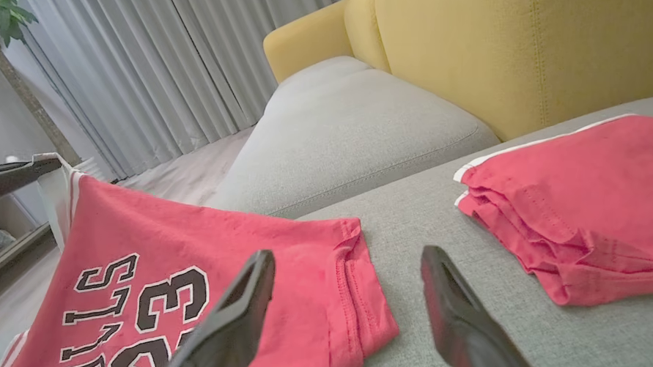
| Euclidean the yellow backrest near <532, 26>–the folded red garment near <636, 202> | 381 mm |
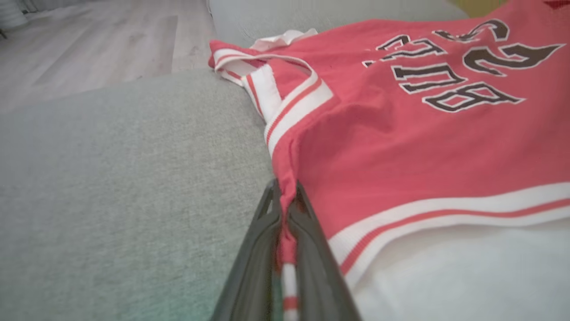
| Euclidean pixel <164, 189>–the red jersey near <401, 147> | 129 mm |
